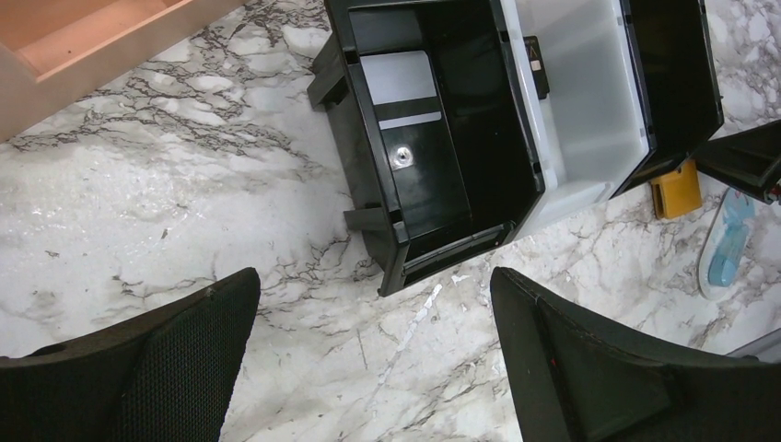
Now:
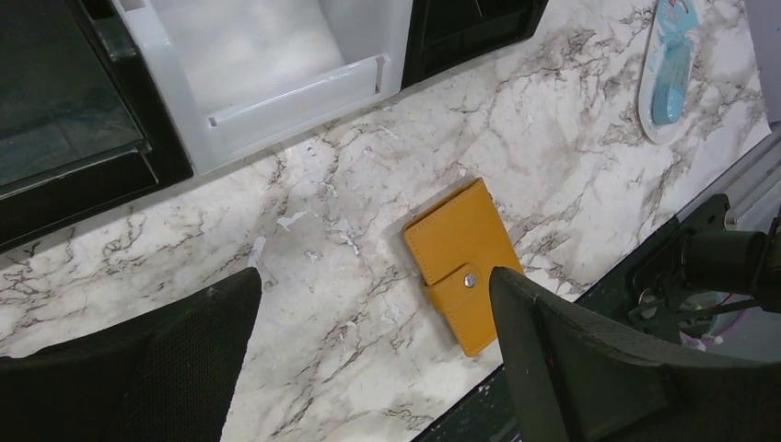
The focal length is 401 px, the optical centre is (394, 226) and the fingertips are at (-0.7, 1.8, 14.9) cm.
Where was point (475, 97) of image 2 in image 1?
[588, 228]
